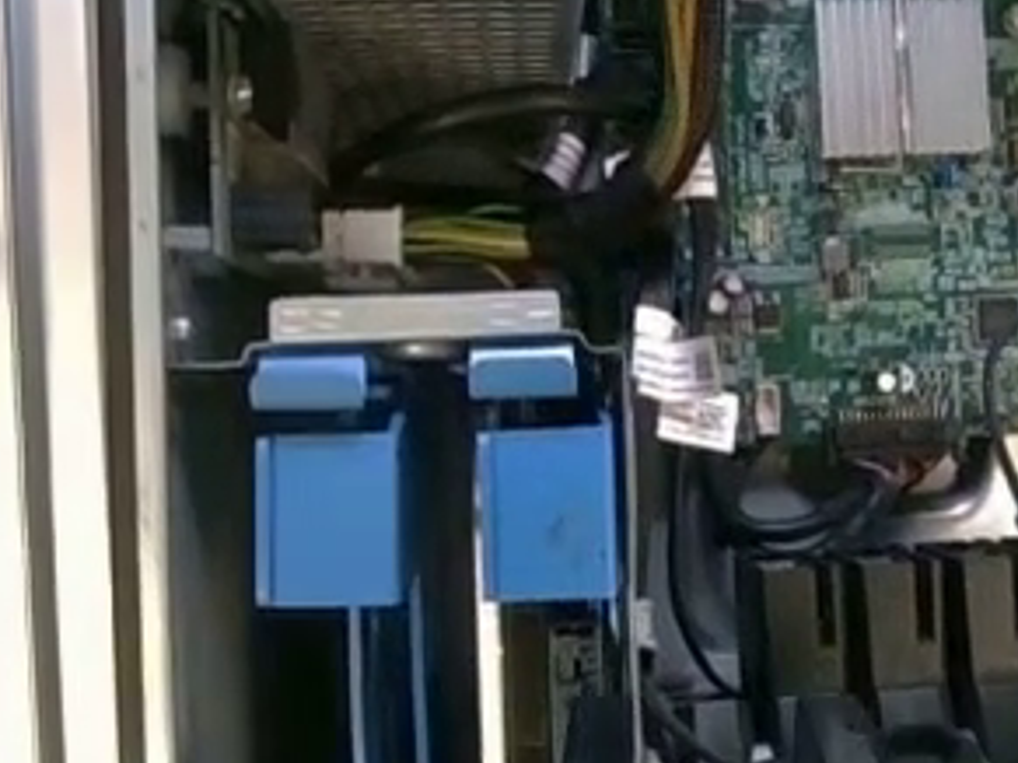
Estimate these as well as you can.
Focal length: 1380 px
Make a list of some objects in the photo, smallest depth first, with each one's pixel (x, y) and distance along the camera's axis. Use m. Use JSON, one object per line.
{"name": "black cable bundle", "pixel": [474, 113], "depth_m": 0.270}
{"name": "black cable bundle", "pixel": [865, 491], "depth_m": 0.347}

